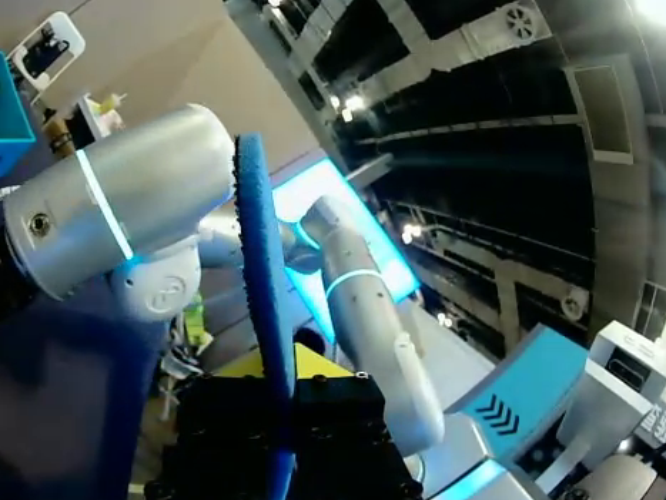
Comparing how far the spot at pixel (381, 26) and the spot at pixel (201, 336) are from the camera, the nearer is the spot at pixel (201, 336).
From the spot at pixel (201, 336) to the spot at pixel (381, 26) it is 19.1 feet.
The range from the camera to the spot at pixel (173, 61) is 6.0 feet.
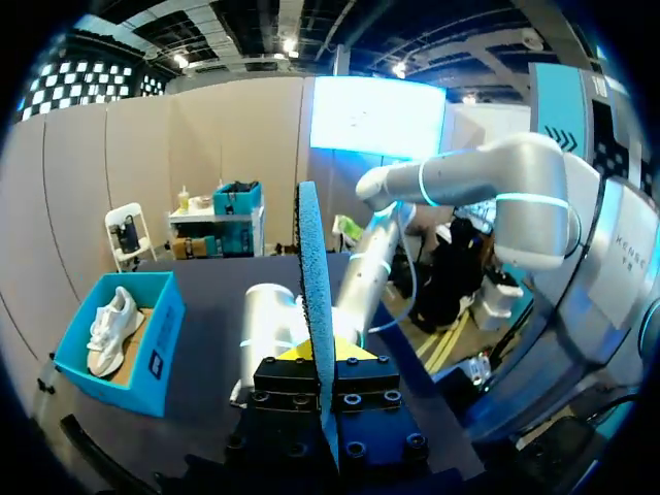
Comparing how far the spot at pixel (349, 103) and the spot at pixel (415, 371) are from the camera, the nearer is the spot at pixel (415, 371).
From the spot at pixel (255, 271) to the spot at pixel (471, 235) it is 5.0 feet.
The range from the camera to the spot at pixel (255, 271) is 2.6 feet.
